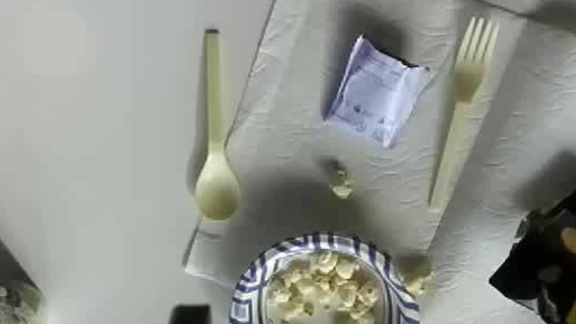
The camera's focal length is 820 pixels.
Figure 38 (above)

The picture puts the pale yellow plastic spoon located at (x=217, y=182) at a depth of 65.8 centimeters.
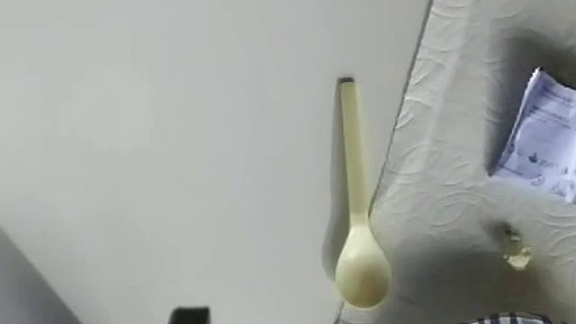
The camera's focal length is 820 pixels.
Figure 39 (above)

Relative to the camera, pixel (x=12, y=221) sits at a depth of 56.6 centimeters.
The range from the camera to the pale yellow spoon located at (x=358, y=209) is 52.7 centimeters.
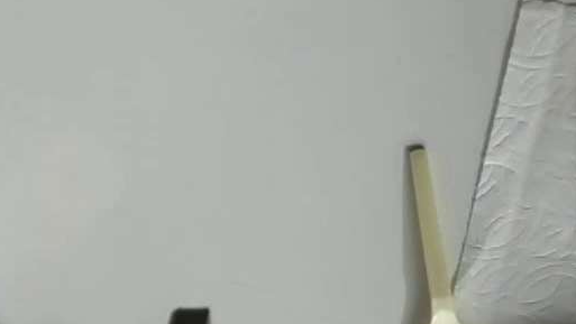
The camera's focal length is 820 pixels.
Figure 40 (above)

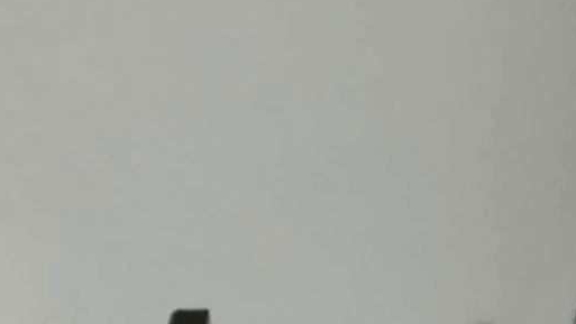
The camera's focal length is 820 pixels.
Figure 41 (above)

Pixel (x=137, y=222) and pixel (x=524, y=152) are 16.1 centimeters apart.
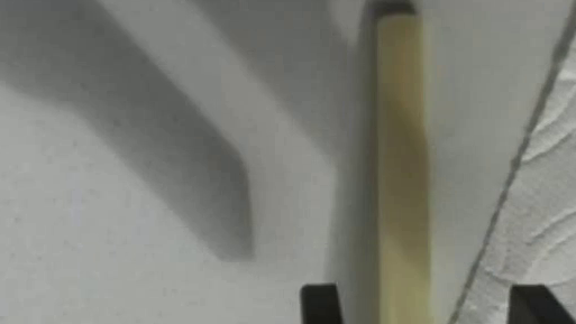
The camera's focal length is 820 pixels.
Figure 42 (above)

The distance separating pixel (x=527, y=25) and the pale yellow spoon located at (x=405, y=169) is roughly 3.8 centimeters.
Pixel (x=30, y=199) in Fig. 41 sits 33.1 centimeters from the camera.
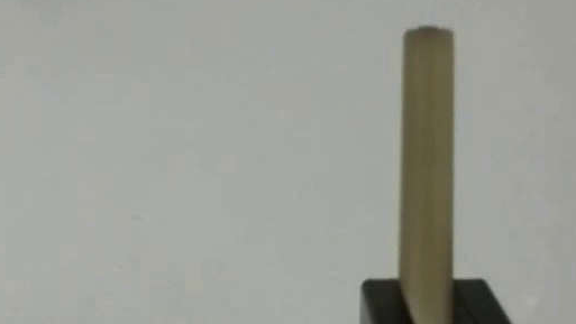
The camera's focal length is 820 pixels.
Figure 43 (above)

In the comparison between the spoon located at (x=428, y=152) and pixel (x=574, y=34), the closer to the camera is the spoon located at (x=428, y=152).
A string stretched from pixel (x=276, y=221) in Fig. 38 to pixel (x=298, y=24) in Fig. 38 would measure 15.6 centimeters.
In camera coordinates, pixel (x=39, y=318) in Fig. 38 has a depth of 68.0 centimeters.
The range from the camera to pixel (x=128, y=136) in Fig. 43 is 34.8 centimeters.
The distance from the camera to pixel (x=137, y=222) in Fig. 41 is 33.3 centimeters.
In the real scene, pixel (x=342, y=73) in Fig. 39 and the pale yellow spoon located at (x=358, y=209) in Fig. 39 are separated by 8.6 centimeters, point to point.
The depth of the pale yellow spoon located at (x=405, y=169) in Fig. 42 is 17.1 centimeters.
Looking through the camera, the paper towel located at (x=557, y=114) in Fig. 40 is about 44.5 centimeters away.
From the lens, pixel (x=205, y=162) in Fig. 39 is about 54.4 centimeters away.
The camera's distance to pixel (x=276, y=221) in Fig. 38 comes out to 66.5 centimeters.
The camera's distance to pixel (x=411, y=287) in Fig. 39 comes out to 53.9 centimeters.
